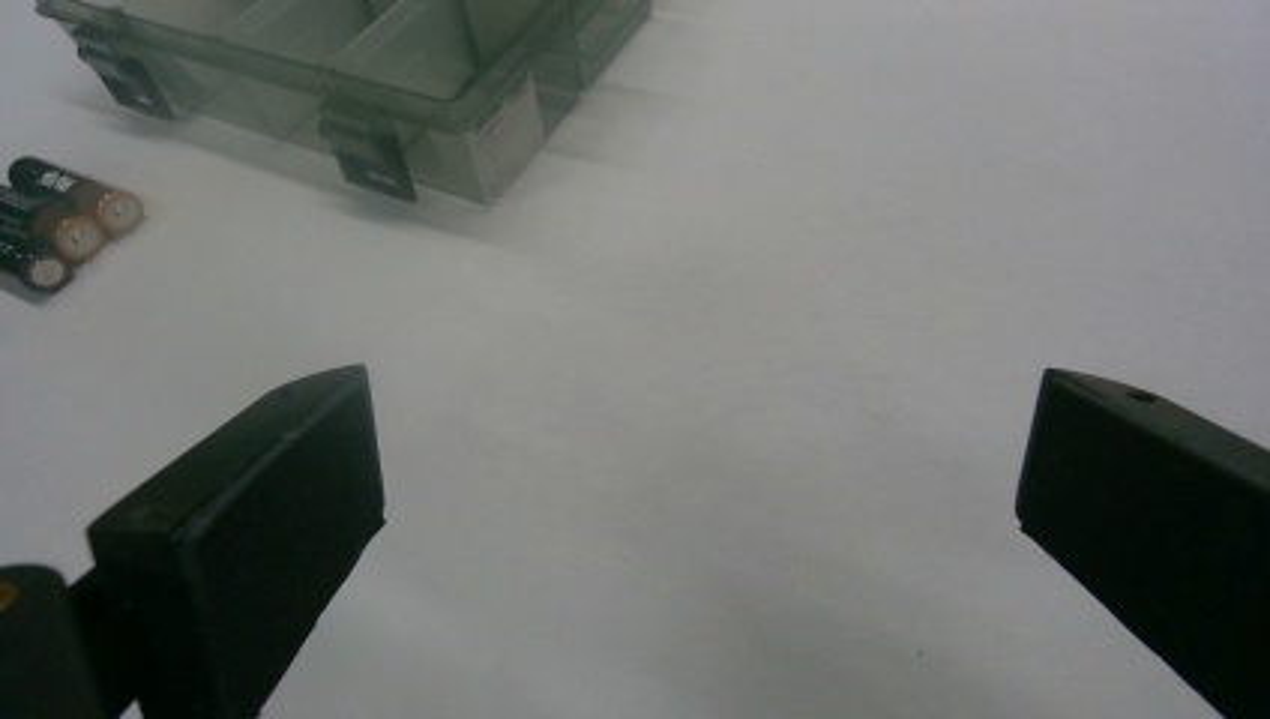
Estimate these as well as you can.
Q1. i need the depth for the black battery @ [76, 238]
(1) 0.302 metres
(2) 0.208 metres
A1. (2) 0.208 metres

